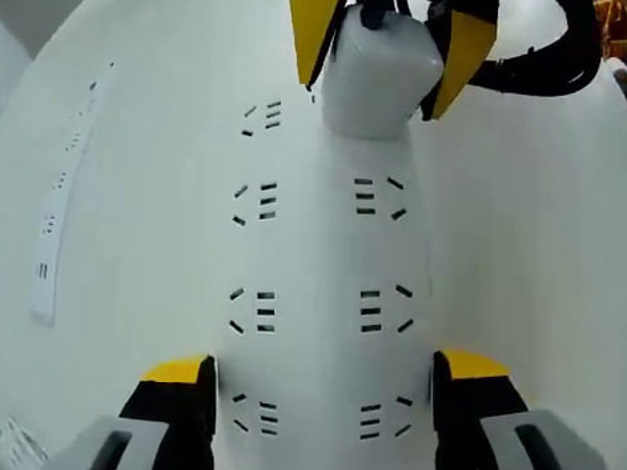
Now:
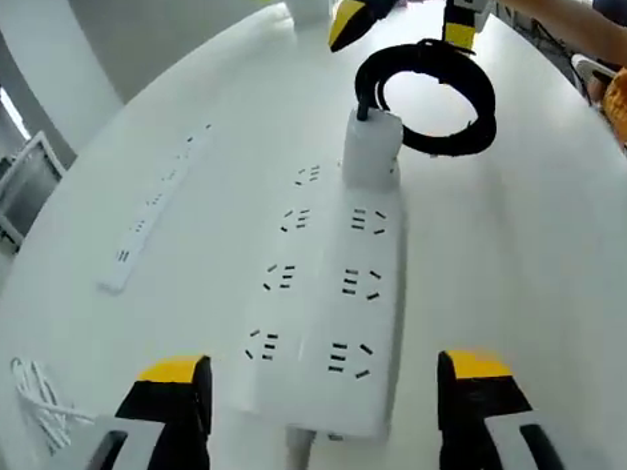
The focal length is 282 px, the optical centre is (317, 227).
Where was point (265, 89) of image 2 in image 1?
[181, 6]
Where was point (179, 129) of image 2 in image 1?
[79, 78]
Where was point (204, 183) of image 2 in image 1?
[111, 147]
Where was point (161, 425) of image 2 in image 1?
on the gripper
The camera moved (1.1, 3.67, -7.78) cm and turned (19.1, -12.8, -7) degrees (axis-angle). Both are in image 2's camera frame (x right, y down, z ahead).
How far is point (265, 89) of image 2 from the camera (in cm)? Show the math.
Same point in image 1: (181, 6)
Lens distortion: too large to triangulate
Estimated depth ≈ 42.9 cm
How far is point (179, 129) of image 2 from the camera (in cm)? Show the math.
Same point in image 1: (79, 78)
Lens distortion: too large to triangulate
Estimated depth ≈ 43.1 cm
